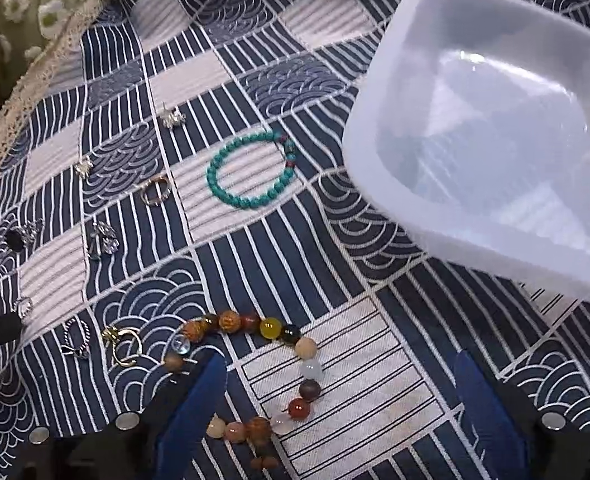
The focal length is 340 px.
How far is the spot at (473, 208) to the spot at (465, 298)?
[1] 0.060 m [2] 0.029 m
[1]
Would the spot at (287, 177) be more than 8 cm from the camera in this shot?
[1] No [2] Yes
[2]
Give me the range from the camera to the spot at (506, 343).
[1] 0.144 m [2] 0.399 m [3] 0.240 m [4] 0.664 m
[1]
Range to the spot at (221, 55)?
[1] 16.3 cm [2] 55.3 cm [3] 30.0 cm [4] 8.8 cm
[3]
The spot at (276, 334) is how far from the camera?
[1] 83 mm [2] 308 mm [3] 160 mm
[3]
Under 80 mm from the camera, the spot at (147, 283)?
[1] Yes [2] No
[2]
